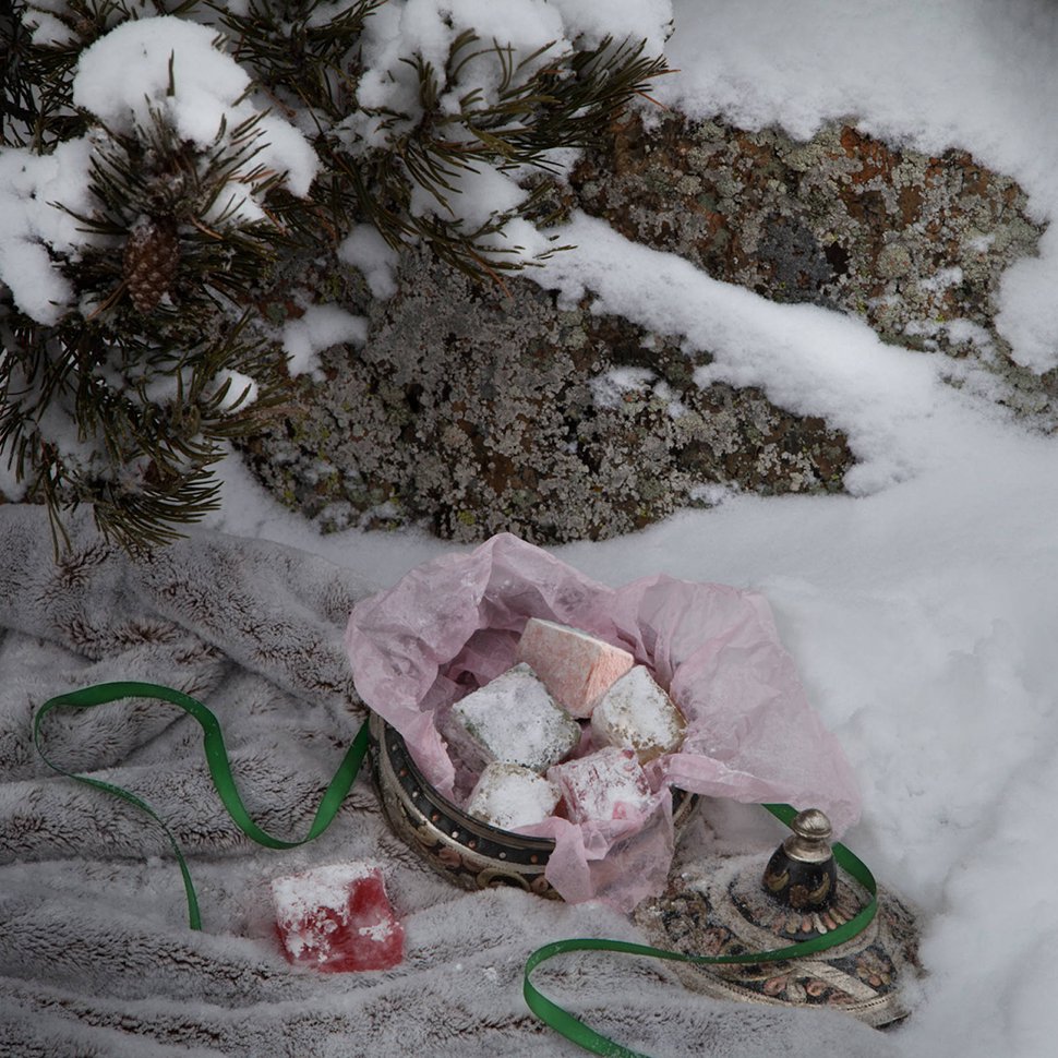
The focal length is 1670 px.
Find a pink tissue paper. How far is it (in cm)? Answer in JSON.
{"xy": [664, 638], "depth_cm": 61.6}
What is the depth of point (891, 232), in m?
0.654
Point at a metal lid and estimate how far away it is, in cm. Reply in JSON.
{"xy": [786, 921], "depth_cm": 55.5}
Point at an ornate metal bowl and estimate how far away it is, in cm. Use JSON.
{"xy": [464, 831], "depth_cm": 56.5}
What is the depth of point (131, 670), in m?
0.629
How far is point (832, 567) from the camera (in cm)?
65.8
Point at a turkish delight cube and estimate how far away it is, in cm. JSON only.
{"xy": [512, 724], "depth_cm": 58.6}
